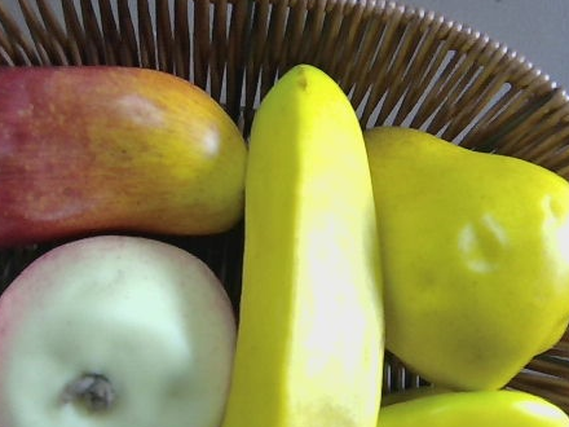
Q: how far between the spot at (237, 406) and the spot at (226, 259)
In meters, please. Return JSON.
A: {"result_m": 0.08}
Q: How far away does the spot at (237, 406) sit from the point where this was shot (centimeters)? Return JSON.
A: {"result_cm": 15}
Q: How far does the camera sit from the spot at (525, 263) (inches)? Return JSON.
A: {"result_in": 7}
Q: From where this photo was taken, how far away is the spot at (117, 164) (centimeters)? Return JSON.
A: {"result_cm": 17}
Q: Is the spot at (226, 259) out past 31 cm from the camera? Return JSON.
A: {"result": false}
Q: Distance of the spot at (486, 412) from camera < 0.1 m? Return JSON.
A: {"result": false}
